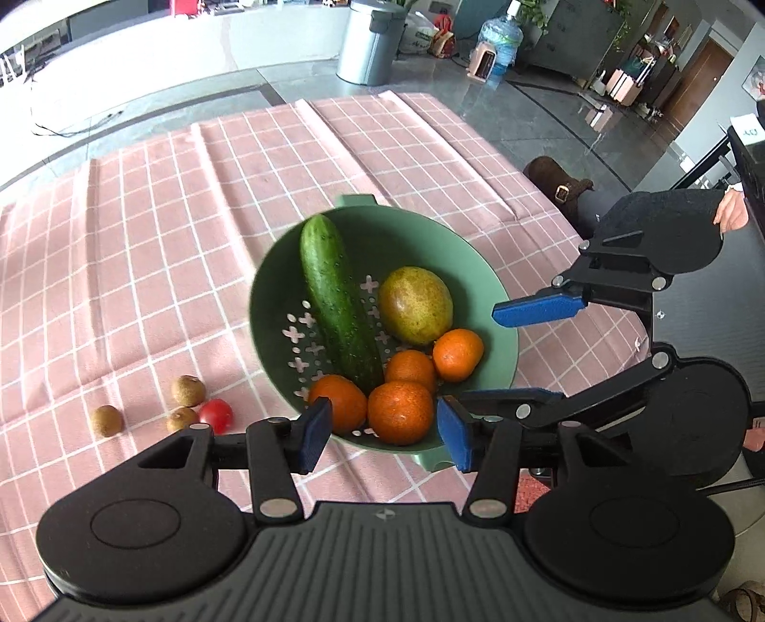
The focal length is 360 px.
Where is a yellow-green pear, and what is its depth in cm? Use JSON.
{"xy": [414, 305], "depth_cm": 27.7}
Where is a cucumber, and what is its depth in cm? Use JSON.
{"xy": [334, 301], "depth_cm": 25.1}
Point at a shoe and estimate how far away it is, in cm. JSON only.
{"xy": [559, 189], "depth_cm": 66.6}
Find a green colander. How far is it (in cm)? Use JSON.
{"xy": [476, 285], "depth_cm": 29.9}
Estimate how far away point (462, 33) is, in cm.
184.9
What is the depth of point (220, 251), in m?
0.32
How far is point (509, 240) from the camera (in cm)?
42.5
